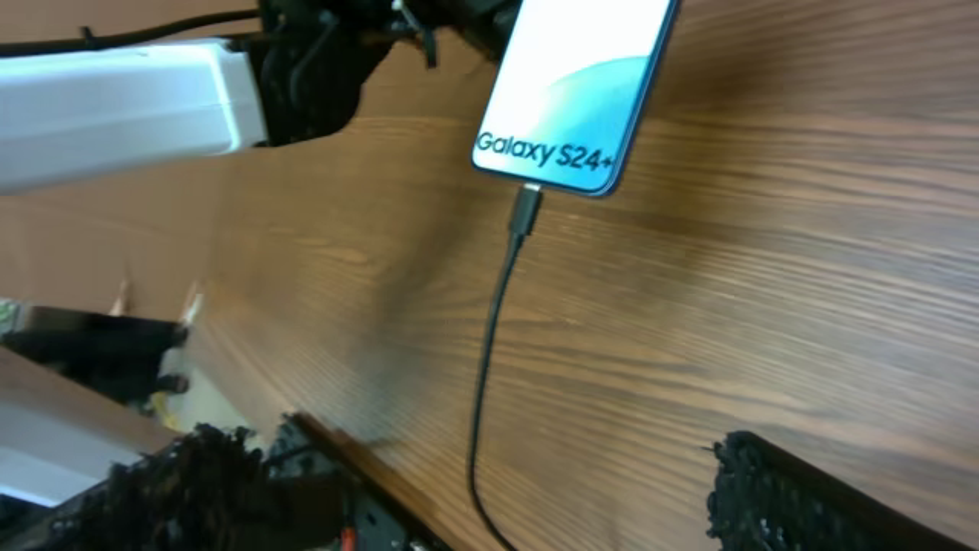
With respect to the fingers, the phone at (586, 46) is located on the right.
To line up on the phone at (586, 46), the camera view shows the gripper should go up.
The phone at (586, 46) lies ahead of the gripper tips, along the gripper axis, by 15 centimeters.
